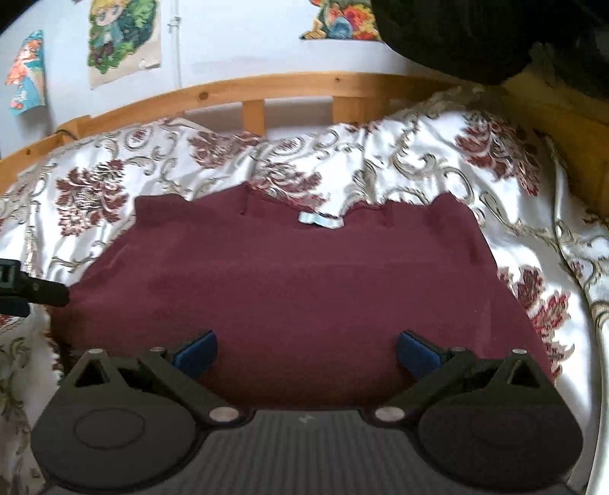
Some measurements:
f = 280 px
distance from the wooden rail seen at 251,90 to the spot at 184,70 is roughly 21.4cm
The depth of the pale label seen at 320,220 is 33.0cm.
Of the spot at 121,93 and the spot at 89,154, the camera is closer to the spot at 89,154.
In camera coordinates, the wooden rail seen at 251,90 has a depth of 49.9cm.
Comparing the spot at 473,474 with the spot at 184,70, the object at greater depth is the spot at 184,70.
